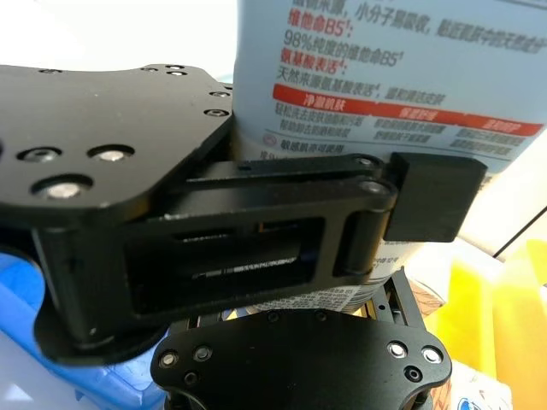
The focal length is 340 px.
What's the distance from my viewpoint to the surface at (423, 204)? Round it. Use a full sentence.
The distance between the lens and the surface at (423, 204) is 9 cm.
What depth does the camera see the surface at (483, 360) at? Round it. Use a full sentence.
From the viewpoint of this photo, the surface at (483, 360) is 25 cm away.
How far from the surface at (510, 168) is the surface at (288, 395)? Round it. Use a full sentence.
The distance from the surface at (288, 395) to the surface at (510, 168) is 41 cm.
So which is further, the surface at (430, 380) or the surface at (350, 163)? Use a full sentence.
Between the surface at (430, 380) and the surface at (350, 163), the greater distance from the camera belongs to the surface at (430, 380).
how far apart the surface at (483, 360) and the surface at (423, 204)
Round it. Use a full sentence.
The surface at (423, 204) lies at a distance from the surface at (483, 360) of about 24 cm.
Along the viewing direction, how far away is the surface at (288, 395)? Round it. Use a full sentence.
The range from the camera to the surface at (288, 395) is 10 cm.
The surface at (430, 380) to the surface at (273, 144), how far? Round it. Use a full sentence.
Taking depth into account, the surface at (430, 380) and the surface at (273, 144) are 9 cm apart.
